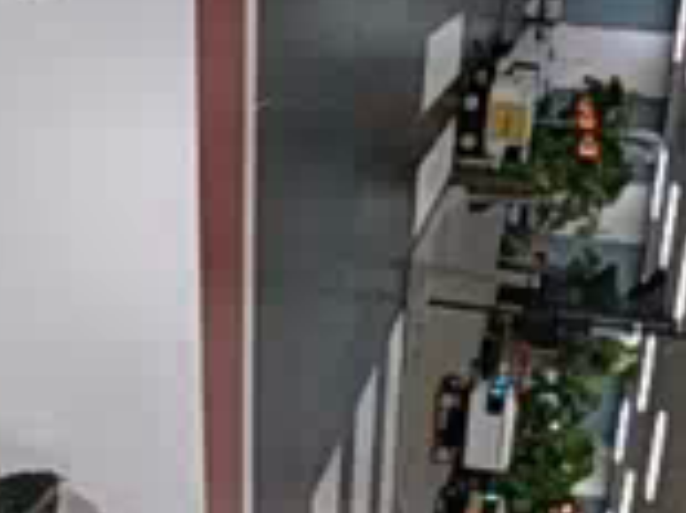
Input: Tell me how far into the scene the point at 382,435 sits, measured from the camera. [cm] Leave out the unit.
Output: 665.0
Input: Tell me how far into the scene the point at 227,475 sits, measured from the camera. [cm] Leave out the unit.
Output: 342.4
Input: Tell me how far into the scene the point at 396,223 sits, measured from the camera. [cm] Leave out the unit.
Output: 634.7
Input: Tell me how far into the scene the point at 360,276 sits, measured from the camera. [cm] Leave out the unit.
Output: 533.1
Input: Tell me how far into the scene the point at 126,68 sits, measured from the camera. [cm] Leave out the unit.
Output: 52.0
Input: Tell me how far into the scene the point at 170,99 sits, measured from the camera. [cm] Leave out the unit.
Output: 58.0
